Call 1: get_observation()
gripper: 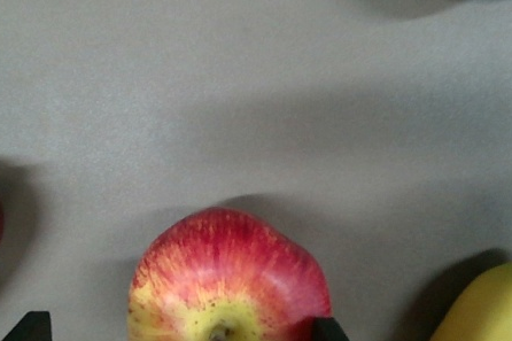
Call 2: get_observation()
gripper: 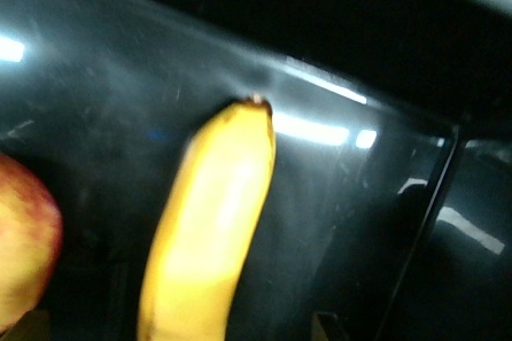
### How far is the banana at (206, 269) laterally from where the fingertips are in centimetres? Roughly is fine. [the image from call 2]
right 1 cm

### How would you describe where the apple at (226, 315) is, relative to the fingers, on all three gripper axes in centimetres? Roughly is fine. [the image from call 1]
right 2 cm, then up 2 cm, then back 2 cm

